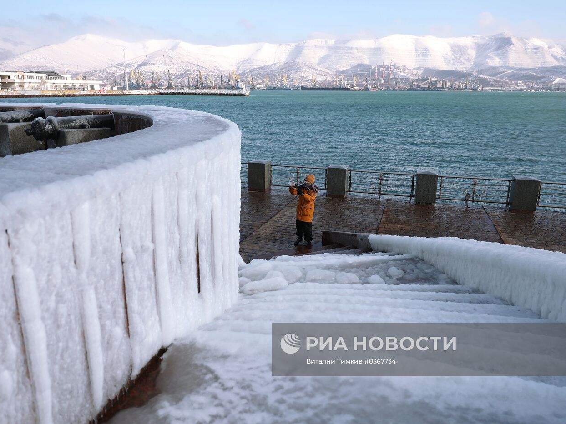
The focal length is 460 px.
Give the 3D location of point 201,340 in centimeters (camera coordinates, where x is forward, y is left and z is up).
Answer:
(362, 65, -102)

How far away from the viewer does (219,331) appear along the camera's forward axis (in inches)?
150

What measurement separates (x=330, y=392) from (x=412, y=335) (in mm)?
1083

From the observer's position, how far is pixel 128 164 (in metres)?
2.83

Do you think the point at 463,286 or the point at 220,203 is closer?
the point at 220,203

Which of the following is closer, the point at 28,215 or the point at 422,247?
the point at 28,215

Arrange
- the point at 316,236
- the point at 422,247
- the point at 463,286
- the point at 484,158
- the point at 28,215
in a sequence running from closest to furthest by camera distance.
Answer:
1. the point at 28,215
2. the point at 463,286
3. the point at 422,247
4. the point at 316,236
5. the point at 484,158

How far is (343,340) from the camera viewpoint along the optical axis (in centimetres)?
368

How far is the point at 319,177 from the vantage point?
28.8 metres

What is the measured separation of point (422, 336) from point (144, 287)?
227 centimetres

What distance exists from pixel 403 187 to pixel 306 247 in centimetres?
1858

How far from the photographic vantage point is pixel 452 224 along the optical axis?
37.1 ft

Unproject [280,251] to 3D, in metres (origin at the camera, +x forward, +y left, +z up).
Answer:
(9.15, 0.05, -0.78)

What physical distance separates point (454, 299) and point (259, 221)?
6.57m

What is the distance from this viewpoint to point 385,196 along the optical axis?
17961mm

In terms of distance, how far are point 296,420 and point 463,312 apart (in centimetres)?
249

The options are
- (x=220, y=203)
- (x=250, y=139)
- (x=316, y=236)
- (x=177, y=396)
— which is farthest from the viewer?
(x=250, y=139)

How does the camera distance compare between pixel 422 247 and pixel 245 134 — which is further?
pixel 245 134

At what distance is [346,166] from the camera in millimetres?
14223

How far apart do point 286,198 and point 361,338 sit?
1007 centimetres

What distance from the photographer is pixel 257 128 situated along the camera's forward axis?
71.3 meters

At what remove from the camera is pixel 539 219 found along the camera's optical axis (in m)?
12.0

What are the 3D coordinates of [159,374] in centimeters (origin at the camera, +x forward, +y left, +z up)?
(317, 87, -114)
